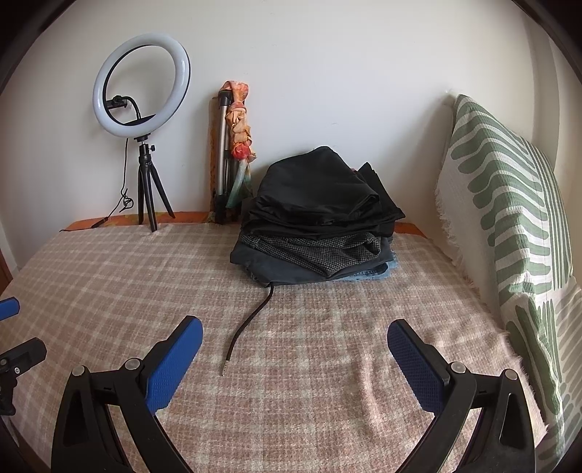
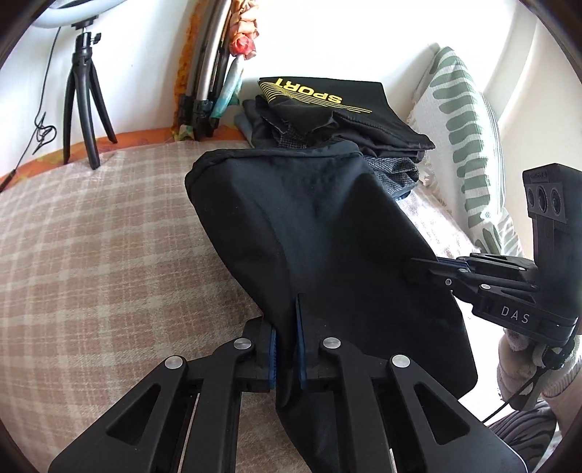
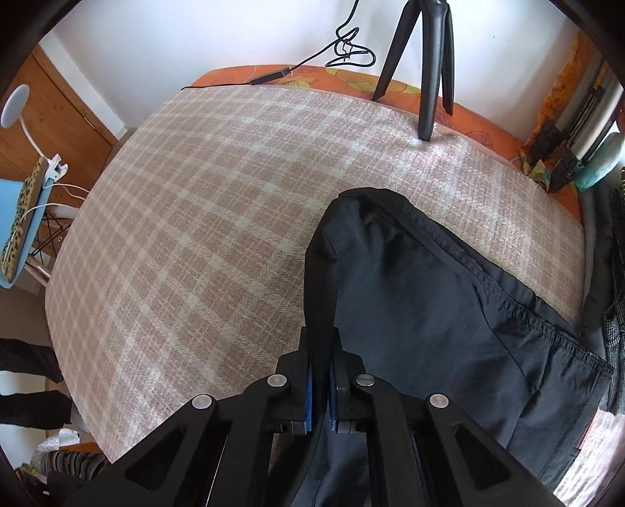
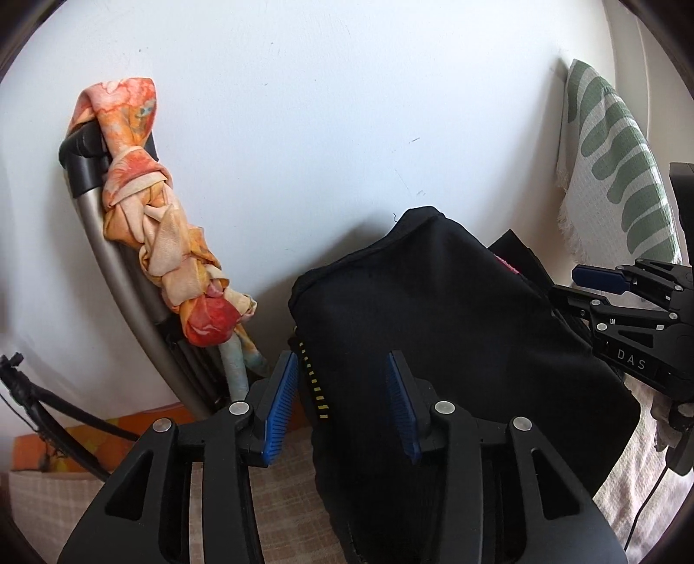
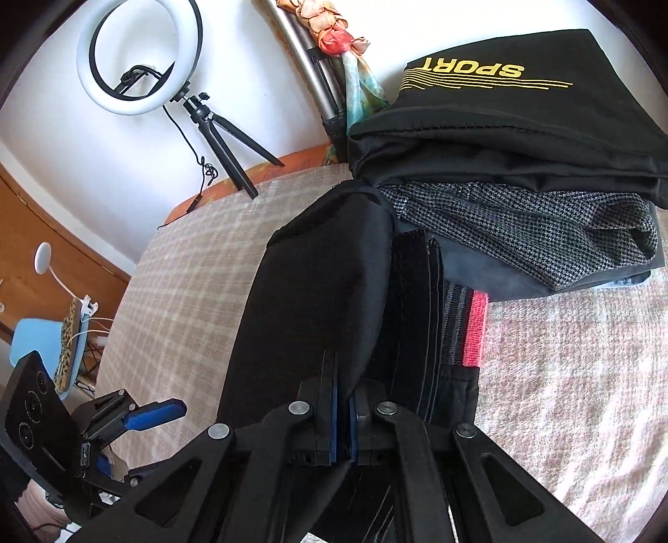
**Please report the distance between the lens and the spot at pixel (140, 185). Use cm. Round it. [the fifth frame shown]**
61

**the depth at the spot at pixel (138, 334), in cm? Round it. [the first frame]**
23

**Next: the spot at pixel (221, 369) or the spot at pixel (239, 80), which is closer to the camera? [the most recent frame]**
spot at pixel (221, 369)

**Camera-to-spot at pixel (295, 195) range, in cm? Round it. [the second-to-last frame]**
20

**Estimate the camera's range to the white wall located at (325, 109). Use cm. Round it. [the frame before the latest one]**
17

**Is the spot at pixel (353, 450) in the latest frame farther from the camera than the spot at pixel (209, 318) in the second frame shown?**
no

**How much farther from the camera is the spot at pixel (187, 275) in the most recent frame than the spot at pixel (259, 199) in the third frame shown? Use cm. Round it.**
17

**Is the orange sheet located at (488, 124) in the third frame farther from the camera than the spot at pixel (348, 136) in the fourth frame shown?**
yes

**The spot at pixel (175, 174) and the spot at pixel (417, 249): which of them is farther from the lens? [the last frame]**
spot at pixel (175, 174)

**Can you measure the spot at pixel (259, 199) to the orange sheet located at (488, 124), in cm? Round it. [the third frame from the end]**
31

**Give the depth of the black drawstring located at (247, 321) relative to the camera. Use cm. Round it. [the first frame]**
28

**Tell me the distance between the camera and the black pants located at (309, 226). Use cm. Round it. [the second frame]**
16

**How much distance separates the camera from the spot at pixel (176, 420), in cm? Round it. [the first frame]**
16

